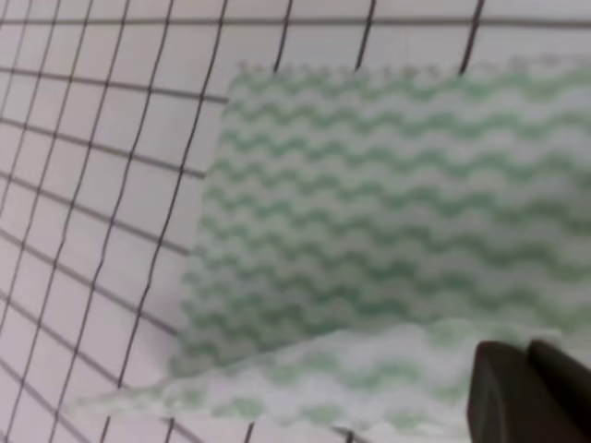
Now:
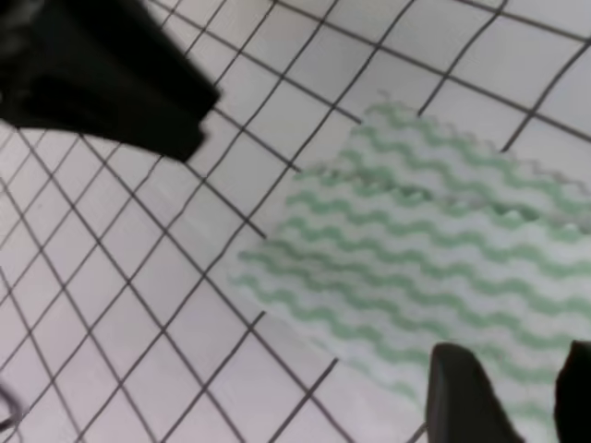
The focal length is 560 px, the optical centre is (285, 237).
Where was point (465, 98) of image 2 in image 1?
[309, 36]
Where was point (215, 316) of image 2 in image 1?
[165, 344]
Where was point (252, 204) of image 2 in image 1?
[161, 222]
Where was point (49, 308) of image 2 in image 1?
[18, 405]
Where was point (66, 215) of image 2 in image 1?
[3, 309]
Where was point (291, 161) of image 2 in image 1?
[181, 167]
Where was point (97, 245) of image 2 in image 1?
[40, 325]
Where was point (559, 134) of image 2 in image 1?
[401, 31]
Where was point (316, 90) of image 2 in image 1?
[179, 90]
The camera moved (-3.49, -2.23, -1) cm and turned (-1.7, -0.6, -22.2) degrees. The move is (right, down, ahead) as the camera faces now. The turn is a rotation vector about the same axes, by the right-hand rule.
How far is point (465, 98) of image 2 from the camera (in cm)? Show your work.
Same point in image 1: (309, 36)
Lens distortion: small
Corrected for the turn = (309, 36) rotated by (1.7, 0.6, 22.2) degrees = (393, 43)
Disparity in x = 393 - 465 = -72 px
Pixels from centre = 393 - 285 = 108 px
Depth = (focal length * move right - pixels from centre * move ahead) / disparity = (560 * (-3.49) - 108 * (-1)) / (-72) = (-1954.4 - (-108)) / (-72) = -1846.4 / (-72) = 25.6 cm
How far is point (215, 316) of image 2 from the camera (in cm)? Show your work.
Same point in image 1: (165, 344)
Lens distortion: small
Corrected for the turn = (165, 344) rotated by (1.7, 0.6, 22.2) degrees = (143, 275)
Disparity in x = 143 - 215 = -72 px
Pixels from centre = 143 - 285 = -142 px
Depth = (focal length * move right - pixels from centre * move ahead) / disparity = (560 * (-3.49) - (-142) * (-1)) / (-72) = (-1954.4 - 142) / (-72) = -2096.4 / (-72) = 29.1 cm
